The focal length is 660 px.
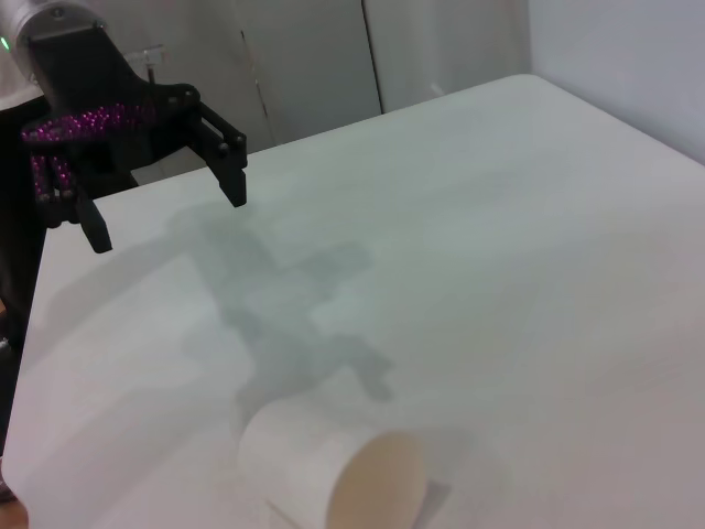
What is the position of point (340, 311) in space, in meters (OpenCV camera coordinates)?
(-0.015, 0.036, 0.528)

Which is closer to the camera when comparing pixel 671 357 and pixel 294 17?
pixel 671 357

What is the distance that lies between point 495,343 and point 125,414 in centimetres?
26.5

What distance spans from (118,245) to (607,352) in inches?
18.51

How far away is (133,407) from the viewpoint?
0.476 metres

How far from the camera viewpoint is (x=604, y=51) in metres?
0.721

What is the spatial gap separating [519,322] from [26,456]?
352mm

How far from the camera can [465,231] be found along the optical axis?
0.591 m

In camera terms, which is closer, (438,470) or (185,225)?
(438,470)

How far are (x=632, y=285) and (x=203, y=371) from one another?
12.76 inches

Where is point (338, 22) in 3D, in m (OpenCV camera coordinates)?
(-0.064, -0.735, 2.023)

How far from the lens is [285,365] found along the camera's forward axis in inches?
19.12

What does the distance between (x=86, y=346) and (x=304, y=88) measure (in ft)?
5.460

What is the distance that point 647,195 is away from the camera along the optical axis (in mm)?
593

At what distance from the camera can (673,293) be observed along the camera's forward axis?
0.484 m

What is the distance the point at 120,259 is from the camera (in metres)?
0.649

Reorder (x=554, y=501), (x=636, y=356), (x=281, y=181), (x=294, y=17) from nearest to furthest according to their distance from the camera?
(x=554, y=501)
(x=636, y=356)
(x=281, y=181)
(x=294, y=17)

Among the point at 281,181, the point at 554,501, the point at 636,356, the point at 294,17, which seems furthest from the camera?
the point at 294,17

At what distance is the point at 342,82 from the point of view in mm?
2119

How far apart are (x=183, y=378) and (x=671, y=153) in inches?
19.35

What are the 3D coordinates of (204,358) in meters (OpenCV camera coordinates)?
(-0.118, 0.070, 0.507)

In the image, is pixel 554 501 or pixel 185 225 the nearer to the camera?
pixel 554 501

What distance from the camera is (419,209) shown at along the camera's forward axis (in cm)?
63.5
